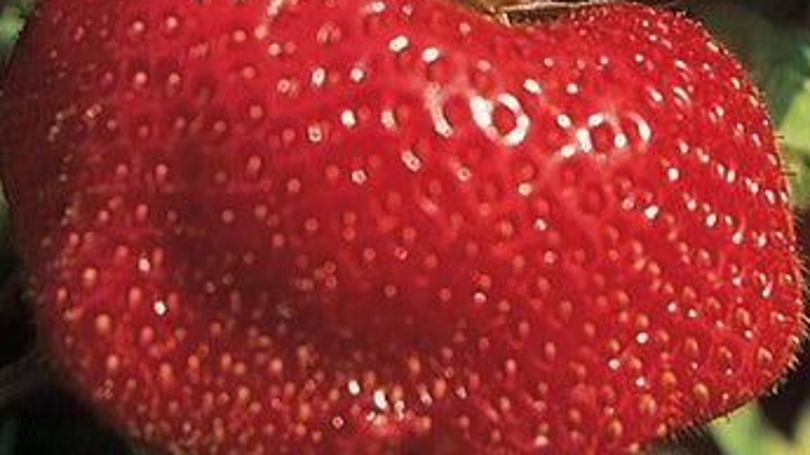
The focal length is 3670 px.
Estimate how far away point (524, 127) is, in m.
0.247
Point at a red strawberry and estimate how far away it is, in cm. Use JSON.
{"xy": [381, 207], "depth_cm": 24.5}
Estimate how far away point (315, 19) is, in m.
0.249
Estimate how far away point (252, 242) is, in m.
0.247
